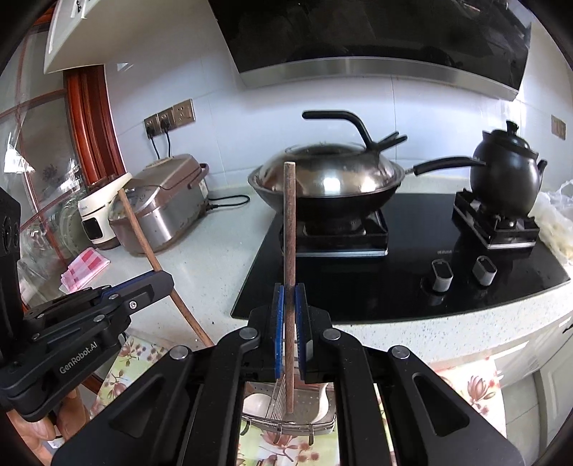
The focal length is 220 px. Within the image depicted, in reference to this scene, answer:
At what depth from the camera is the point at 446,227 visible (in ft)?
1.437

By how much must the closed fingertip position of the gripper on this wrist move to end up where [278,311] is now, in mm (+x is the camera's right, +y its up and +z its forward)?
(-5, 3, -34)

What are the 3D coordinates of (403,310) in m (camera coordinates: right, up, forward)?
(0.175, -0.111, 0.290)

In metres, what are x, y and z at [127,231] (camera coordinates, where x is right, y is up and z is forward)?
(-0.429, 0.016, 0.476)

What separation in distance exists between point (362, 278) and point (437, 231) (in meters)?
0.245

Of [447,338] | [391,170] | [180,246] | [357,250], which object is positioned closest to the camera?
[447,338]

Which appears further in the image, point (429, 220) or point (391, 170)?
point (429, 220)

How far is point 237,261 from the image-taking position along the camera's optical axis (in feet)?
1.537

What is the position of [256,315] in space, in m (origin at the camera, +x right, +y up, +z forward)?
(-0.014, -0.035, 0.095)

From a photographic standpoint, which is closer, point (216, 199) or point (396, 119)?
point (396, 119)

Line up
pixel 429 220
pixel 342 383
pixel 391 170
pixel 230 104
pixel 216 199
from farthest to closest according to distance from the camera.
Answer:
pixel 216 199, pixel 230 104, pixel 429 220, pixel 391 170, pixel 342 383

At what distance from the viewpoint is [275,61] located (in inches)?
17.30

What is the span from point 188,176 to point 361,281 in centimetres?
53.9

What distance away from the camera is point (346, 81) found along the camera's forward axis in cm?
53.3

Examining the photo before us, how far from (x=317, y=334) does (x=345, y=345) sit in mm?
14

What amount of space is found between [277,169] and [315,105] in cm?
37.1

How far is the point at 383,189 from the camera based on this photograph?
316 mm

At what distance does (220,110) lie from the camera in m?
0.647

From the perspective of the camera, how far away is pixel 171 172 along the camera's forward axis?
0.528m

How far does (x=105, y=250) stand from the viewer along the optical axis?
25.12 inches

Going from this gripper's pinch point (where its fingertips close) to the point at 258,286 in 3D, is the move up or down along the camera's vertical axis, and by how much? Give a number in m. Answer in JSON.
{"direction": "down", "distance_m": 0.052}

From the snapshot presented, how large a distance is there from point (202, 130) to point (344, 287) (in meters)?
0.712

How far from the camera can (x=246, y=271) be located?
1.434 ft

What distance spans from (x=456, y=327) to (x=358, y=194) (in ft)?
0.844

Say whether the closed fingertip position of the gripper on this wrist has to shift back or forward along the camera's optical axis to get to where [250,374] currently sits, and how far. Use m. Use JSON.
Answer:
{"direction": "back", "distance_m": 0.061}

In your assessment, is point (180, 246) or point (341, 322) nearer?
point (341, 322)

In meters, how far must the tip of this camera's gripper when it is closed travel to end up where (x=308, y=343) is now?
0.053
